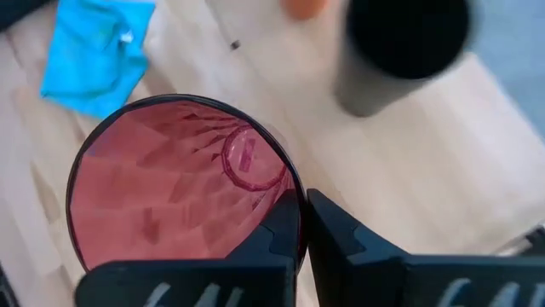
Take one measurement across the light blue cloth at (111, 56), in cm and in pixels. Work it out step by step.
Actual size ~ 17.6 cm
Opposite edges: (51, 44), (146, 64)
Size in pixels = sqrt((146 - 51)**2 + (64 - 44)**2) = 97 px
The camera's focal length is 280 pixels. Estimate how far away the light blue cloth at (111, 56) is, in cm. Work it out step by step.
Distance = focal length * actual size / size in pixels = 280 * 17.6 / 97 = 50.8 cm
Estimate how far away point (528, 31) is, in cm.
124.0
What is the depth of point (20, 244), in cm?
46.2
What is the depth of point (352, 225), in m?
0.074
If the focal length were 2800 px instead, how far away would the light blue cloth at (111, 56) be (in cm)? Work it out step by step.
Distance = focal length * actual size / size in pixels = 2800 * 17.6 / 97 = 508.0 cm
